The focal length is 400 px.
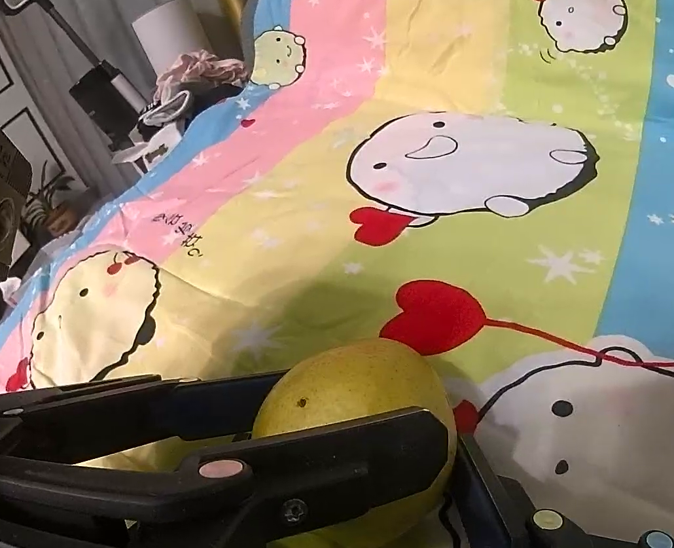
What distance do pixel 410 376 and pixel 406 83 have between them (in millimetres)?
336

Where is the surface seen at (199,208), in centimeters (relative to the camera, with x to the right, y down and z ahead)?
(-10.6, -5.3, 29.9)

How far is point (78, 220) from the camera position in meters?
1.89

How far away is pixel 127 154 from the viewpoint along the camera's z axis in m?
0.55

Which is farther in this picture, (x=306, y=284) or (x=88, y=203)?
(x=88, y=203)

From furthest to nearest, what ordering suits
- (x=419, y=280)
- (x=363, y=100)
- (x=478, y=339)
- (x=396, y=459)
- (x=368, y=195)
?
(x=363, y=100), (x=368, y=195), (x=419, y=280), (x=478, y=339), (x=396, y=459)

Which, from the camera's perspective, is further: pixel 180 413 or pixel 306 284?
pixel 306 284

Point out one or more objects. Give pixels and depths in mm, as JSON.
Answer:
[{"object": "pear", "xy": [357, 395], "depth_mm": 88}, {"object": "lamp", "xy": [167, 31], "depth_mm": 817}]

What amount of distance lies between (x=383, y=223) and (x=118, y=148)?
47.98 inches

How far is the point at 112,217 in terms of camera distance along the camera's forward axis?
1.112 feet

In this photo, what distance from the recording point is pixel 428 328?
15.5 cm

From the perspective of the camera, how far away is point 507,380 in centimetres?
12.7

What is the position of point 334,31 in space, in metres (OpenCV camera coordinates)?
(-0.006, -0.265, 0.380)

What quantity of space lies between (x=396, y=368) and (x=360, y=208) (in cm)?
14.7

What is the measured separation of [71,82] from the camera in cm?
136.1

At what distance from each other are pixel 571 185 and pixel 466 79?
179mm

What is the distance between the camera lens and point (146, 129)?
558 mm

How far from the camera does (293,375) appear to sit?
9.8cm
